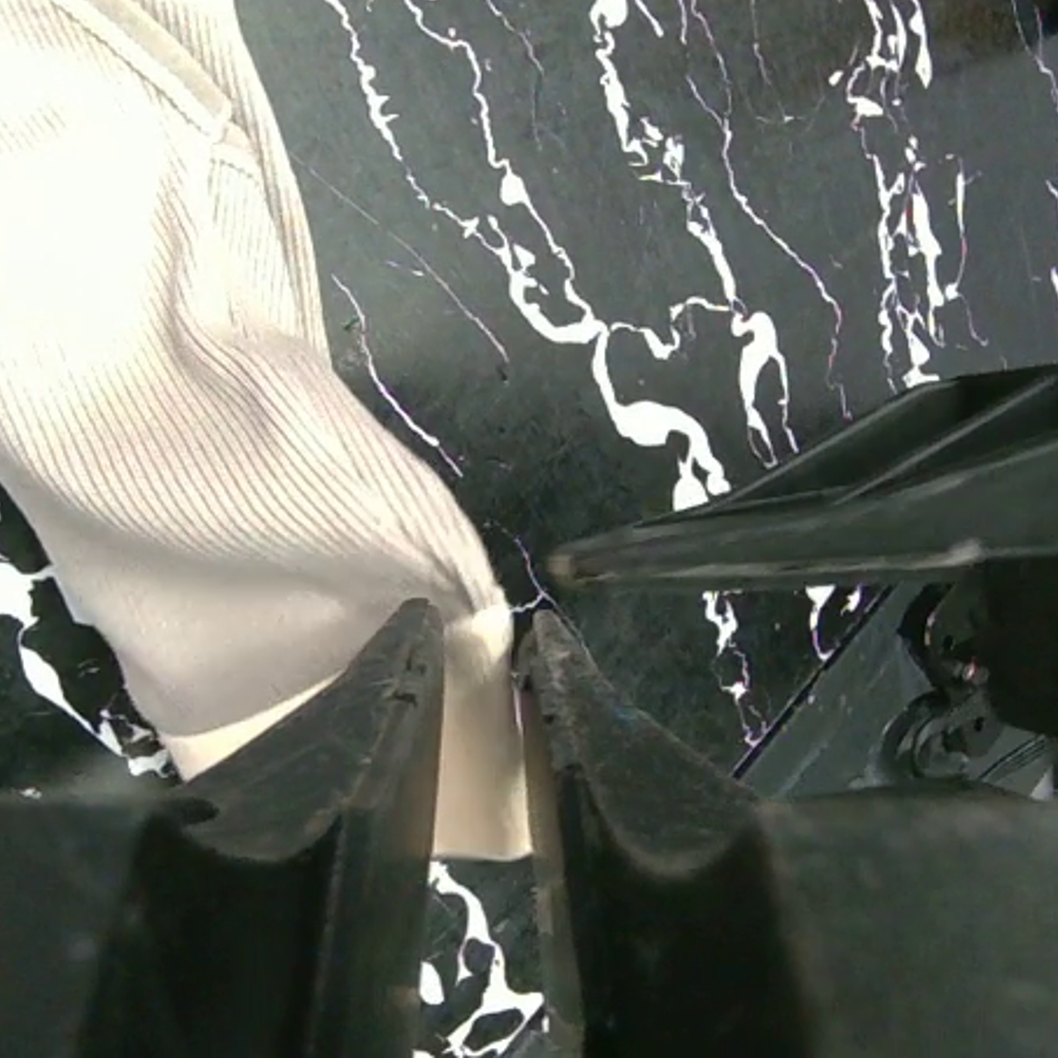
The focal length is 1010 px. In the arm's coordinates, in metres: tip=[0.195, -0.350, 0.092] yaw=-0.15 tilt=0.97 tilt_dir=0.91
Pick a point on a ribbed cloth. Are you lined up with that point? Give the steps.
Ribbed cloth: pixel (12, 87)
Where the gripper would land if lowered straight down: (477, 627)
Gap right in the image: about -0.051 m
Gap up in the image: about 0.083 m
Image right, in the arm's axes = (cos(yaw), sin(yaw)) = (cos(-0.15), sin(-0.15)) = (0.989, -0.149)
Image up, in the arm's axes = (-sin(yaw), cos(yaw)) = (0.149, 0.989)
Move = gap right * image right + gap up * image up = -0.051 * (0.989, -0.149) + 0.083 * (0.149, 0.989) = (-0.038, 0.090) m
Target = tip + move = (0.195, -0.350) + (-0.038, 0.090) = (0.157, -0.260) m
Distance to move = sqrt((-0.038)^2 + 0.090^2) = 0.098 m
Lined up (within 0.02 m)? 0.098 >= 0.02, so no
